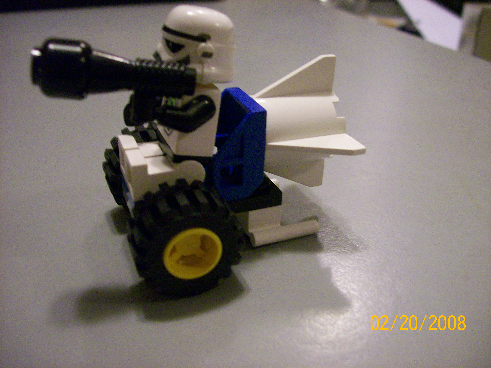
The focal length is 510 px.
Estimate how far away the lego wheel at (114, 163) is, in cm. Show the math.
Opposite edges: (150, 126), (119, 204)
Physical size ~ 2.1 cm
Size in the image = sqrt((150 - 119)**2 + (204 - 126)**2) = 84 px
Depth = focal length * physical size / size in the image = 510 * 2.1 / 84 = 12.8 cm
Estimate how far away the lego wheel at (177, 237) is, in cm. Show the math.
Opposite edges: (183, 179), (183, 296)
Physical size ~ 2.3 cm
Size in the image = 296 - 179 = 117 px
Depth = focal length * physical size / size in the image = 510 * 2.3 / 117 = 10.0 cm
